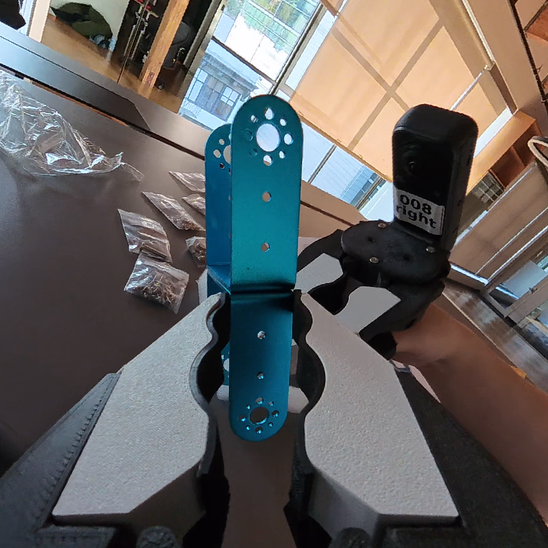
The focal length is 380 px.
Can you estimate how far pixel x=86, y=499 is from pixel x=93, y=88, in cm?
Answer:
The actual distance between pixel x=93, y=88 and pixel x=86, y=499 is close to 60.8cm.
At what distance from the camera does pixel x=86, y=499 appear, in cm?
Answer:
The depth of pixel x=86, y=499 is 6.0cm.
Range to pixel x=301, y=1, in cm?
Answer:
The range from the camera to pixel x=301, y=1 is 380.6cm.
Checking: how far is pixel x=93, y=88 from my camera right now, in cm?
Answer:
The distance from the camera to pixel x=93, y=88 comes out to 55.4cm.
